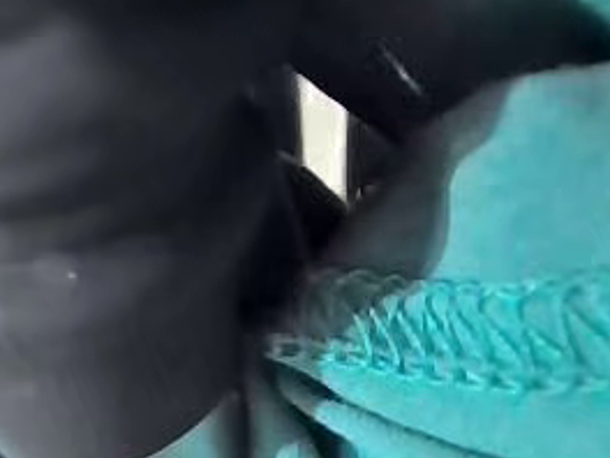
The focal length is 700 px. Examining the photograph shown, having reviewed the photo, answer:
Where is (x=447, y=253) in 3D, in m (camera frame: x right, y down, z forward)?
(0.013, 0.002, 0.065)

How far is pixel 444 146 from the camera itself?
6.7cm

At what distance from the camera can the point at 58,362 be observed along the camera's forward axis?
0.235ft

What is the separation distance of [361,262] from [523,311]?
0.018 meters

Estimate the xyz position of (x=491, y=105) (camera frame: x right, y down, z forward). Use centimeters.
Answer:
(1.7, -1.1, 6.5)

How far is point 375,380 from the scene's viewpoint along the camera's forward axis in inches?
2.69

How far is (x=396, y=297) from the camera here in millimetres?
68

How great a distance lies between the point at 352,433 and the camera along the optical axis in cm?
7.1

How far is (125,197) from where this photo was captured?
67 mm

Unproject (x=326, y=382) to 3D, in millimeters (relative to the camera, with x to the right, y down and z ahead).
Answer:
(2, 16, 73)

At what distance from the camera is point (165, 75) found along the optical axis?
0.062 metres

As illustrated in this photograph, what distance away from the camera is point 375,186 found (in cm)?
7.5

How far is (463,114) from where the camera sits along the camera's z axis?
0.220 ft
